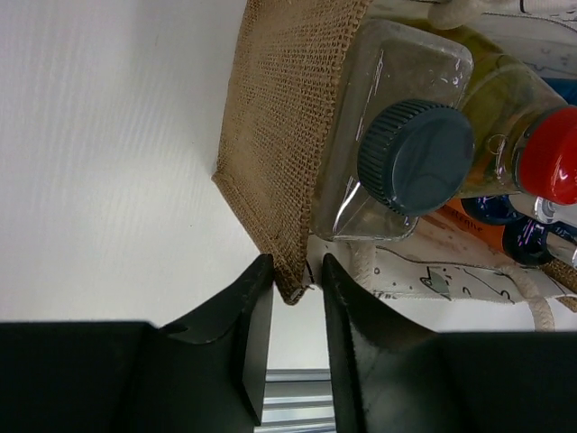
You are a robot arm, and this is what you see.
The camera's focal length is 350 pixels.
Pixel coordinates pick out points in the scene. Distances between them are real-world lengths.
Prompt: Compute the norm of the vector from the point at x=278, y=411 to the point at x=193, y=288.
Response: They're about 19.9 centimeters apart.

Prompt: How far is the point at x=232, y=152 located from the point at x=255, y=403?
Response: I'd say 16.1 centimeters.

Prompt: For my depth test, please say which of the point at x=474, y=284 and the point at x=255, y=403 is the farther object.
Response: My answer is the point at x=474, y=284.

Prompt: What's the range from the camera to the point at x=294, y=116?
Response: It's 13.6 centimeters away.

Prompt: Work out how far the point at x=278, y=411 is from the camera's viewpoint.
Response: Roughly 39.5 centimeters from the viewpoint.

